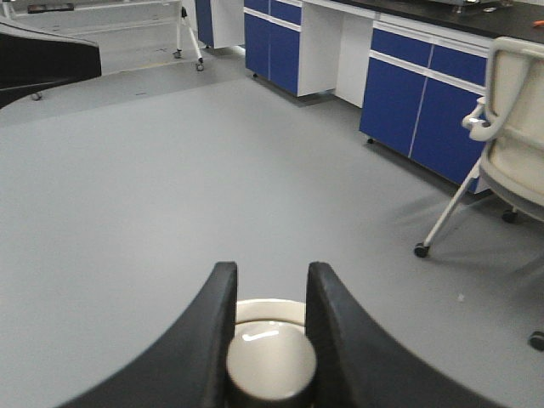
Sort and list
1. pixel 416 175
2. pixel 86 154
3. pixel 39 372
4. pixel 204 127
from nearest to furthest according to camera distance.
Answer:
pixel 39 372
pixel 416 175
pixel 86 154
pixel 204 127

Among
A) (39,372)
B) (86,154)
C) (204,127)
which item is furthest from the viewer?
(204,127)

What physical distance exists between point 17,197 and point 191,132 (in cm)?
100.3

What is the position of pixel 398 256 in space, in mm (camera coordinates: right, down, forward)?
(490, 262, 1632)

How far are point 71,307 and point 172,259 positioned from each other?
1.209 feet

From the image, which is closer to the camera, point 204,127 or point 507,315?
point 507,315

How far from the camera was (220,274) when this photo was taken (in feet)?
0.363

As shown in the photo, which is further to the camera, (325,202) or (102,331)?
(325,202)

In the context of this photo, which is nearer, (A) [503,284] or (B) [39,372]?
(B) [39,372]

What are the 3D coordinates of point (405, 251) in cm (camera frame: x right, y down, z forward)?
(52.5, 24.7, 166.1)

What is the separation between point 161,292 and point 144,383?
1488 millimetres

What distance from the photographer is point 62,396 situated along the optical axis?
3.764 feet

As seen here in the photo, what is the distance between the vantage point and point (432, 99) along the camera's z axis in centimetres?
190.8

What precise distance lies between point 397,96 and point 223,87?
1585 millimetres

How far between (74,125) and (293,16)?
1533 millimetres

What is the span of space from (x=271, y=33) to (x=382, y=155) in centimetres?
124.6

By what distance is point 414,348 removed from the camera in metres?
1.278

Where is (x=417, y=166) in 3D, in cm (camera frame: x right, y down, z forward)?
(76.7, -11.7, 221.9)

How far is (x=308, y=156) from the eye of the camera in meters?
2.321

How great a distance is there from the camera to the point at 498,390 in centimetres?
116.8

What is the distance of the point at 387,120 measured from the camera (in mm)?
2194

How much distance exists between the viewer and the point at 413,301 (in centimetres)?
144.1

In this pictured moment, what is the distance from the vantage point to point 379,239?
1721mm
